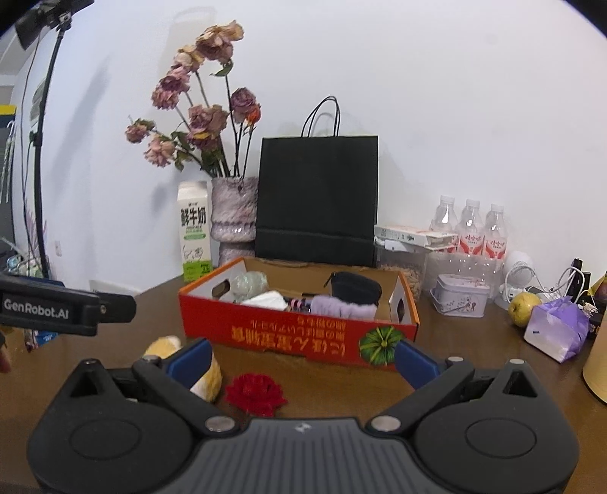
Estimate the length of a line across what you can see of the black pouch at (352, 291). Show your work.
Real size ≈ 4.2 cm
Edges: (350, 303), (356, 273)
Size in the image = √((356 - 350)² + (303 - 273)²) = 31 px
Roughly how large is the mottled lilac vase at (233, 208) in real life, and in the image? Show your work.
Real size ≈ 14.4 cm
Edges: (233, 242), (234, 177)
Size in the image = √((234 - 233)² + (242 - 177)²) = 65 px
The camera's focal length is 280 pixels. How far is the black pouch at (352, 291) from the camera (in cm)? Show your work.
Distance = focal length × real size / size in the image = 280 × 4.2 / 31 = 37.9 cm
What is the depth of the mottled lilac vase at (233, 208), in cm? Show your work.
Distance = focal length × real size / size in the image = 280 × 14.4 / 65 = 62.0 cm
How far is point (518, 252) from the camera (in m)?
0.507
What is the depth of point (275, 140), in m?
0.549
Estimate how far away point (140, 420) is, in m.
0.050
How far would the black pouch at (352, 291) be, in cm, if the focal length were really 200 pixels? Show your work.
Distance = focal length × real size / size in the image = 200 × 4.2 / 31 = 27.1 cm
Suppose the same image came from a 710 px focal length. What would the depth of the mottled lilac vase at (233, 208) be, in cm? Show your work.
Distance = focal length × real size / size in the image = 710 × 14.4 / 65 = 157.3 cm
